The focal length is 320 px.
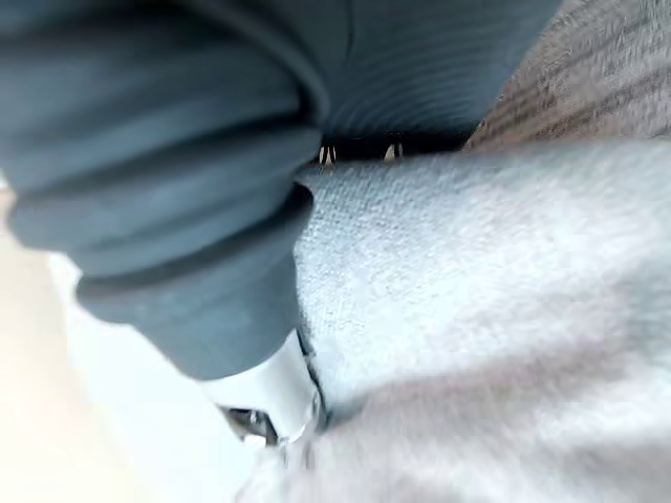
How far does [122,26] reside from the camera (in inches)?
1.30

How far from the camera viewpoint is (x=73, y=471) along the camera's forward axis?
0.12m

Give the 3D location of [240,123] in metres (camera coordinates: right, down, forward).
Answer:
(-0.012, -0.020, 0.044)

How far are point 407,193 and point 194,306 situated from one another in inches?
2.20

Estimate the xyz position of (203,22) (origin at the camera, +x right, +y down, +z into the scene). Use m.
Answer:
(-0.014, -0.028, 0.036)

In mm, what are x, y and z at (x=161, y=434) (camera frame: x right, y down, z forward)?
(-54, 55, 104)

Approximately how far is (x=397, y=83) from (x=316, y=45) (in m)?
0.04

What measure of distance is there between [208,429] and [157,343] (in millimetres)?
54

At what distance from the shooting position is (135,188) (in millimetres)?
46

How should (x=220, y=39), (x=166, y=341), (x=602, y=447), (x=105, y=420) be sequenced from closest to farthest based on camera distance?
1. (x=220, y=39)
2. (x=166, y=341)
3. (x=602, y=447)
4. (x=105, y=420)

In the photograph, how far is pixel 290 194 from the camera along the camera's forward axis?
2.75 inches

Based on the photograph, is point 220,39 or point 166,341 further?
point 166,341

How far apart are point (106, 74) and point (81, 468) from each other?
0.14 meters

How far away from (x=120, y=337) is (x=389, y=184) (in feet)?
0.29

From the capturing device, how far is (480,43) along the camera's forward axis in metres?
0.08

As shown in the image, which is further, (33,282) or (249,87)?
(33,282)

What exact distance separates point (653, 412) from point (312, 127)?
119mm

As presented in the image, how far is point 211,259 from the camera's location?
0.06 metres

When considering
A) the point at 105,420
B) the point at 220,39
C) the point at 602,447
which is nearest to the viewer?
the point at 220,39

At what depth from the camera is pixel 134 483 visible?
0.364ft

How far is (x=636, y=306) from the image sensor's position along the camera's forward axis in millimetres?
95

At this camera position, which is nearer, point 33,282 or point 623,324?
point 623,324

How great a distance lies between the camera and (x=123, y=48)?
3.4cm
